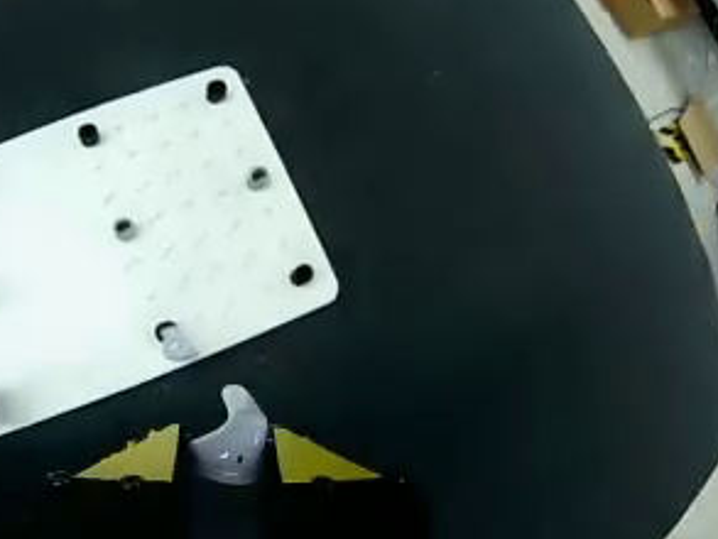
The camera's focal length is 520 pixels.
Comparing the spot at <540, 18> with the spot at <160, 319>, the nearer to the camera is the spot at <160, 319>.
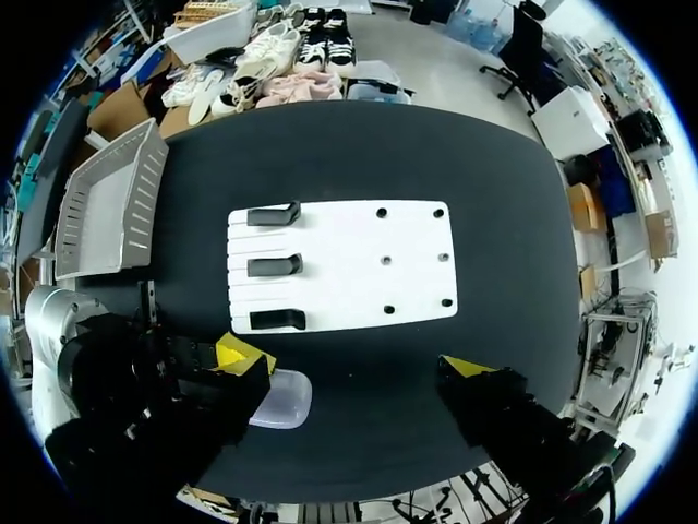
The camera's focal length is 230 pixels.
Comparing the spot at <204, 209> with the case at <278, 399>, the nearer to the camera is the case at <278, 399>.
